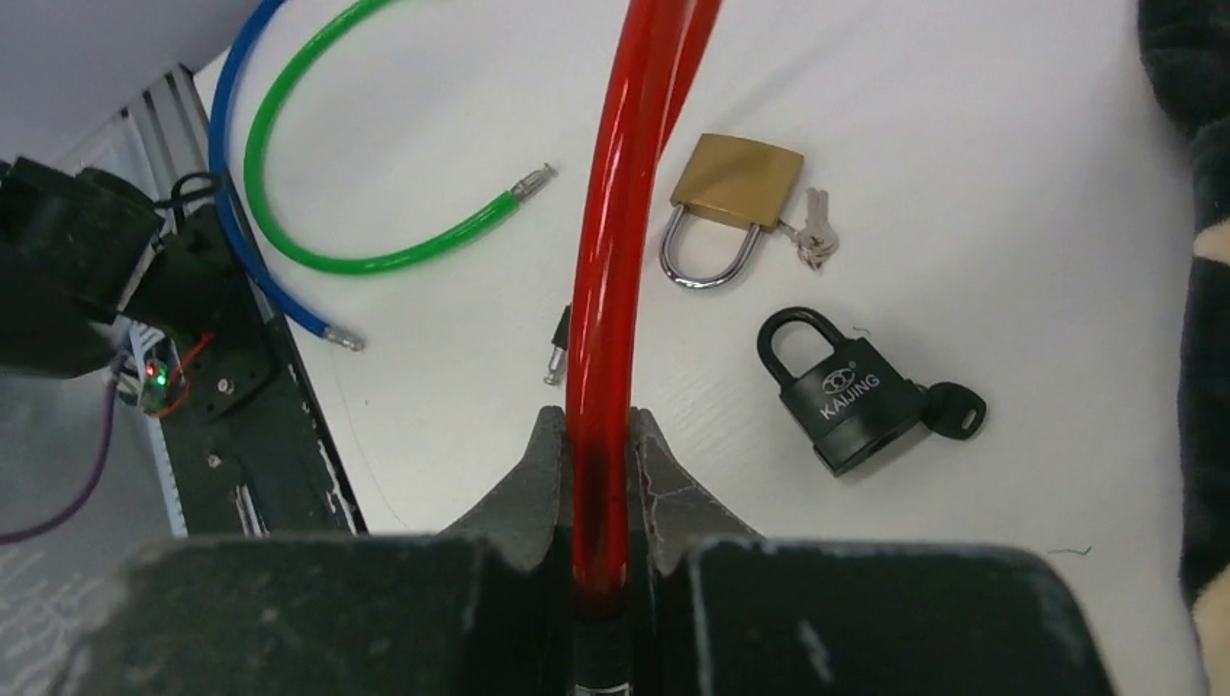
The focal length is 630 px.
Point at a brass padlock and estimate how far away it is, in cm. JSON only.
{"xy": [740, 173], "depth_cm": 37.5}
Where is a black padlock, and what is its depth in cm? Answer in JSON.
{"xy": [856, 405], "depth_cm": 30.0}
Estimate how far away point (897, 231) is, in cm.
35.0
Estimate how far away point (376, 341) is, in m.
0.44
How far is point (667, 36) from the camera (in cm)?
11.6
